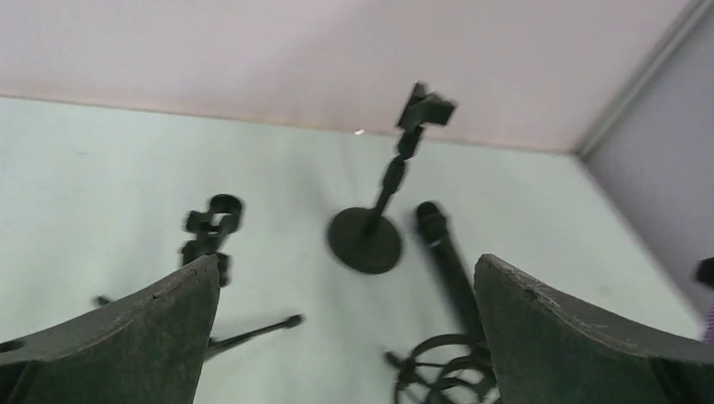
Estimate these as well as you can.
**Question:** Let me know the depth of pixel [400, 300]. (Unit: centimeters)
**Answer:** 54.7 centimeters from the camera.

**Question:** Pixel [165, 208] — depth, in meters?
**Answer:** I'd estimate 0.548 meters.

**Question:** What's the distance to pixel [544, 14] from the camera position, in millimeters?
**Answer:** Around 712 millimeters.

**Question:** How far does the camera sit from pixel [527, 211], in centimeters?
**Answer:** About 74.7 centimeters from the camera.

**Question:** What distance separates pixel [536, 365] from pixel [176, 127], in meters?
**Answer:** Around 0.662 meters, point to point.

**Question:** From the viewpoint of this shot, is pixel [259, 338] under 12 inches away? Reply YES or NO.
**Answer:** NO

